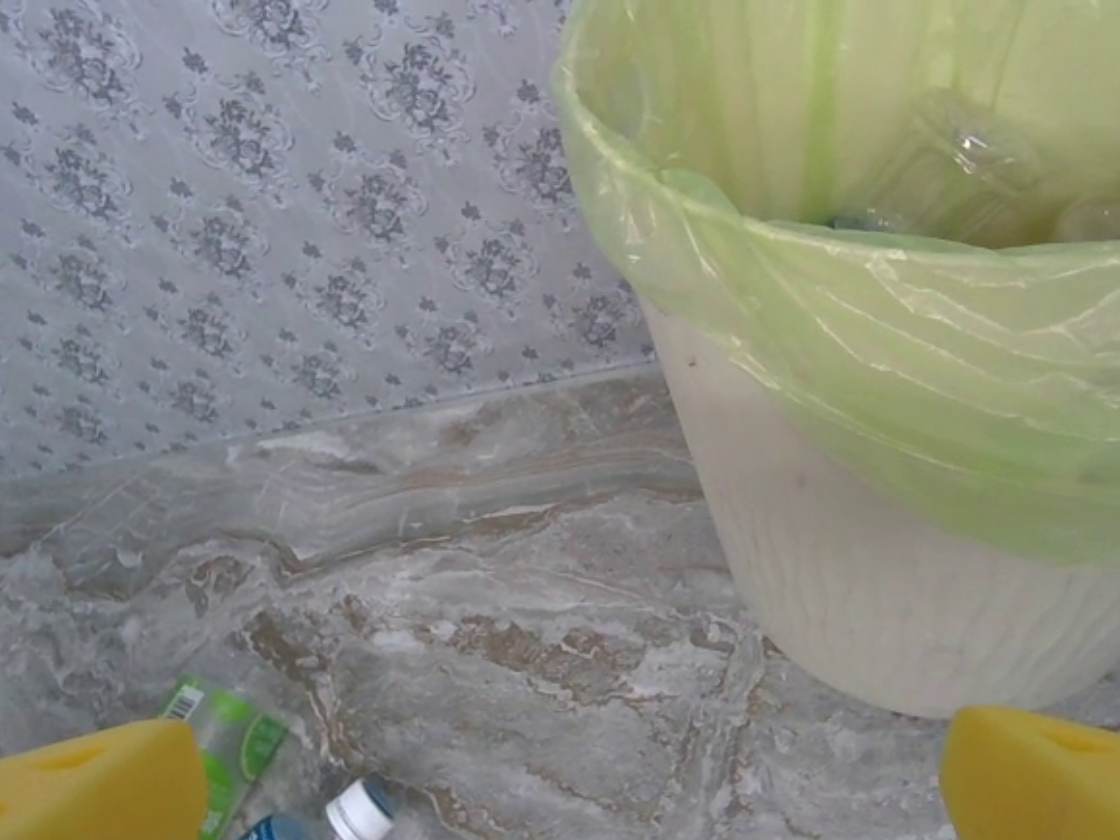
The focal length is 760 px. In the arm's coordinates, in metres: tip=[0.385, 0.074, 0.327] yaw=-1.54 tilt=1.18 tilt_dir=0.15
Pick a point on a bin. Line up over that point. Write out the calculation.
Bin: at (910, 560)
Spot straight below the gripper: below the picture
Error right in the picture: about 0.076 m
Error up in the picture: about 0.098 m
Picture right, in the arm's axes = (cos(yaw), sin(yaw)) = (cos(-1.54), sin(-1.54)) = (0.031, -1.000)
Picture up, in the arm's axes = (-sin(yaw), cos(yaw)) = (1.000, 0.031)
Move = error right * picture right + error up * picture up = 0.076 * (0.031, -1.000) + 0.098 * (1.000, 0.031) = (0.100, -0.073) m
Goal = tip + move = (0.385, 0.074) + (0.100, -0.073) = (0.485, 0.001) m
Distance to move = sqrt(0.100^2 + (-0.073)^2) = 0.124 m
Lined up before moving (within 0.02 m)? 0.124 >= 0.02, so no
